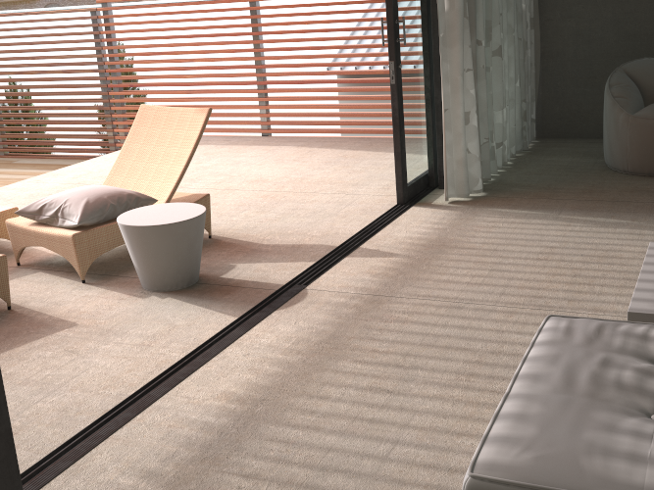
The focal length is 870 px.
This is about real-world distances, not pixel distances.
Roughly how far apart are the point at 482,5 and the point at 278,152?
2917 millimetres

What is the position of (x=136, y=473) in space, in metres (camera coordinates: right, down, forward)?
(-0.62, 0.75, 2.91)

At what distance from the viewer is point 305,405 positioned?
129 inches

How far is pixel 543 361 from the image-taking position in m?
2.53

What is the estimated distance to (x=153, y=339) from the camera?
13.3 feet

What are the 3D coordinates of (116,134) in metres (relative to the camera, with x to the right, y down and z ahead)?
(-2.46, -1.30, 10.21)

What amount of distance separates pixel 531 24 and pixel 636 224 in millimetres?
3009

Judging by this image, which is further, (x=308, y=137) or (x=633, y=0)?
(x=308, y=137)

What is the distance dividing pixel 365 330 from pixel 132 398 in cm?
105

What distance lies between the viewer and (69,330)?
13.9 ft

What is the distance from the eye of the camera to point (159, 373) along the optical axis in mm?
3689

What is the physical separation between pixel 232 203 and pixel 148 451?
3.58m

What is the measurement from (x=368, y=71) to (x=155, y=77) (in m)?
2.55

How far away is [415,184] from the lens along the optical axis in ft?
20.2

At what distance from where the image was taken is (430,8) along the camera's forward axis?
19.5 ft

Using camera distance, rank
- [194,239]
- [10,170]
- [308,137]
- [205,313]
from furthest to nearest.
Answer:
[10,170] → [308,137] → [194,239] → [205,313]

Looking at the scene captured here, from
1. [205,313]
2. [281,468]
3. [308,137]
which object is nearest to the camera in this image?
[281,468]

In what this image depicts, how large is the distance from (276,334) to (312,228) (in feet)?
5.85

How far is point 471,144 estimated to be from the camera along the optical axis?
5.97 meters

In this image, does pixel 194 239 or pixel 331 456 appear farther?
pixel 194 239

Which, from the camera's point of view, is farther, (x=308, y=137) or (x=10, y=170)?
(x=10, y=170)

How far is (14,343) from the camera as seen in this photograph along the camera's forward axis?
13.6 ft

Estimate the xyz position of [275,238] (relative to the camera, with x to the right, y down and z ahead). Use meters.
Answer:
(-0.33, -0.04, 5.49)
